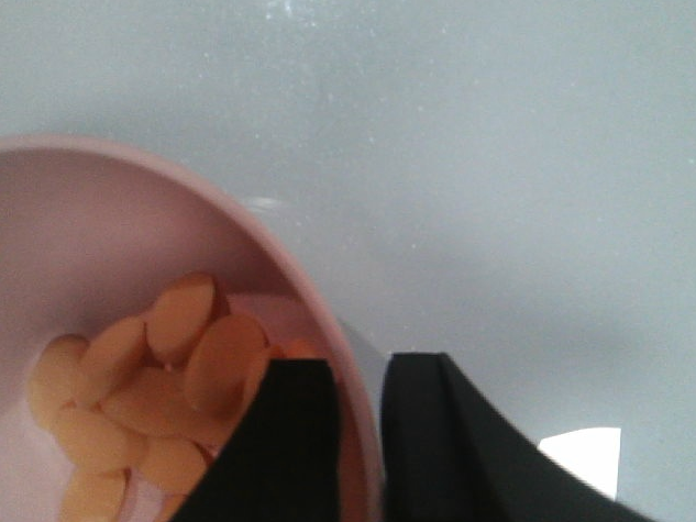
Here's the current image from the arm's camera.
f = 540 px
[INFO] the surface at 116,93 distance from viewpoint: 17.1 cm
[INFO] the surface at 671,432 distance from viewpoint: 14.8 cm
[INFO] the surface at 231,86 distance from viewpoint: 16.7 cm
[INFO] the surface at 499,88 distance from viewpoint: 15.5 cm
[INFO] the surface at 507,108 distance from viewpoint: 15.5 cm
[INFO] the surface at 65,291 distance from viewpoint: 14.8 cm
